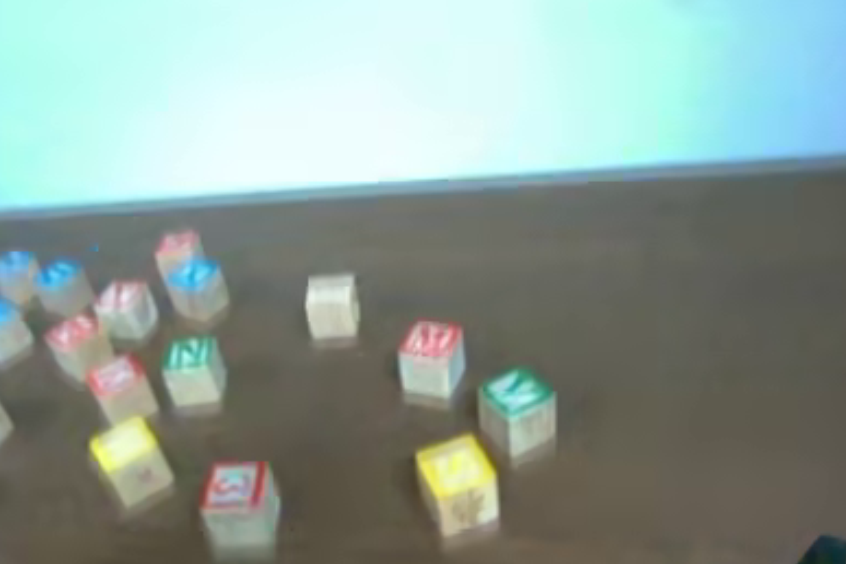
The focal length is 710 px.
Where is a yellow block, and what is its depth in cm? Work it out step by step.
Pixel: (460, 475)
Endpoints: (444, 439), (477, 539)
Apparent size = √((477 - 444)² + (539 - 439)²) = 105 px
Physical size ≈ 5.1 cm
Distance = focal length · physical size / apparent size = 710 · 5.1 / 105 = 34.5 cm
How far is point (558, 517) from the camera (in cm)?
34.5
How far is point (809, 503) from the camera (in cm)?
32.9
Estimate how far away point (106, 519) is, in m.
0.387
